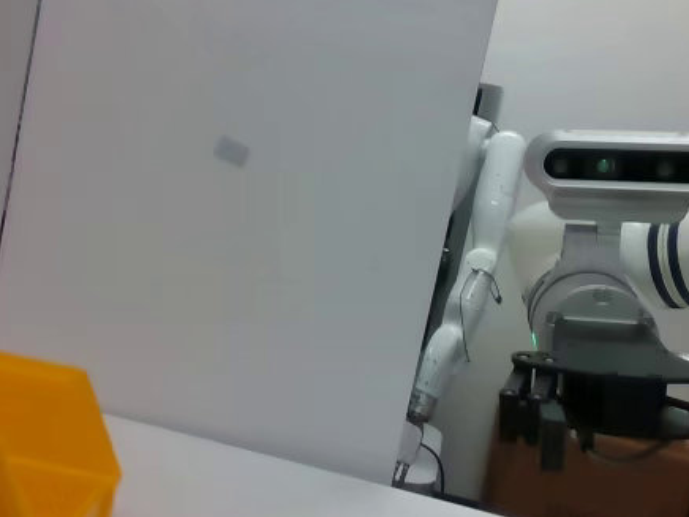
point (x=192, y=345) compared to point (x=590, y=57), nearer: Point (x=192, y=345)
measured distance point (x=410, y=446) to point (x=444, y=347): 0.26 m
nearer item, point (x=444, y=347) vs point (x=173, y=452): Point (x=173, y=452)
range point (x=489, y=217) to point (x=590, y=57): 0.50 m
